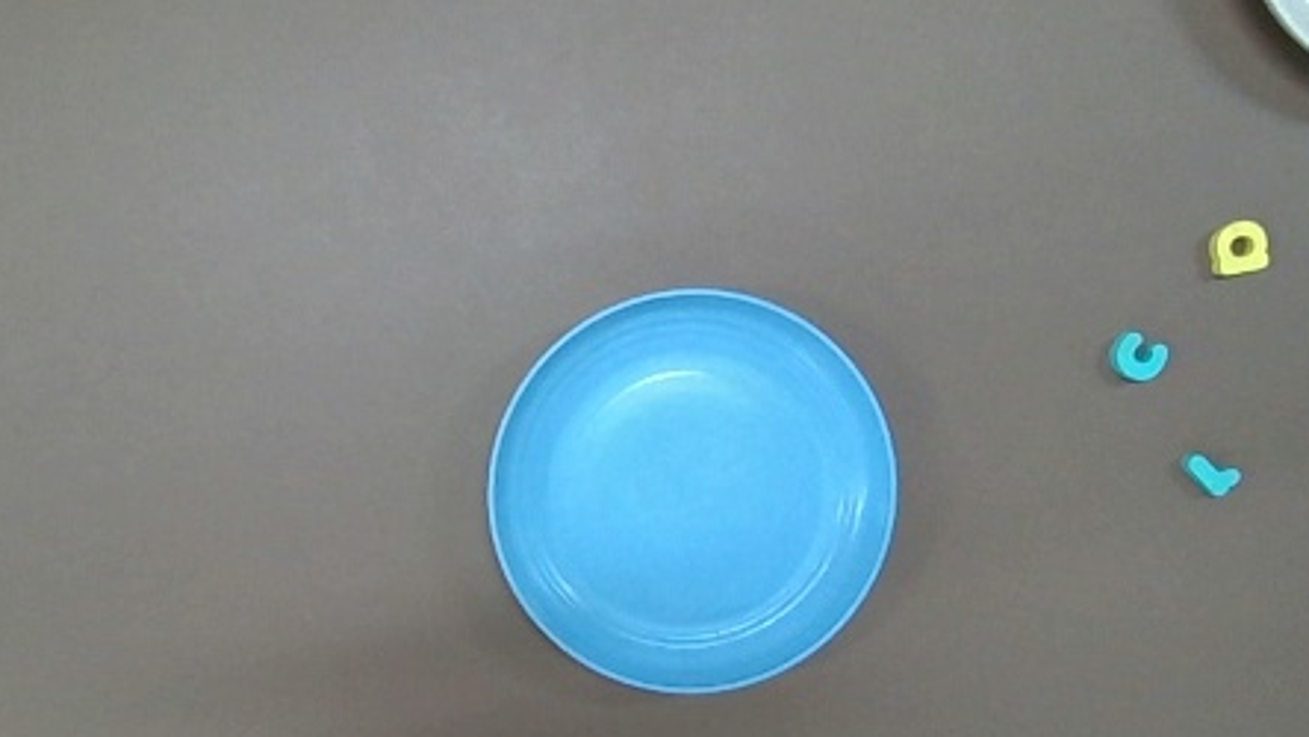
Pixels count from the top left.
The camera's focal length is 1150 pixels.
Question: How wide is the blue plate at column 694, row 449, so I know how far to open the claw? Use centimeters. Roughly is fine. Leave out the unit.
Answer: 20

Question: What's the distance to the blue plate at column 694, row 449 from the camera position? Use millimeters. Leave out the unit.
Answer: 569

